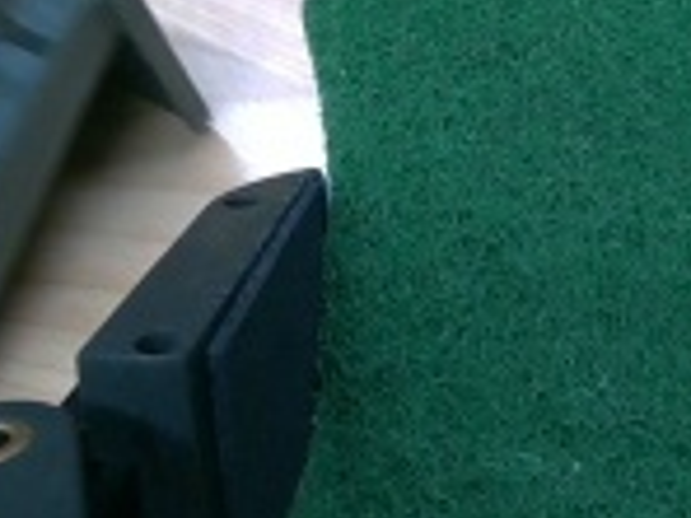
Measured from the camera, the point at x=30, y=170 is 16.6 cm away.
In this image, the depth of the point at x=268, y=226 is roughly 9.0 cm.
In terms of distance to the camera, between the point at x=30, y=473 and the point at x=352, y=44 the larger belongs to the point at x=352, y=44.
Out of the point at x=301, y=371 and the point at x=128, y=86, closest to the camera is the point at x=301, y=371.
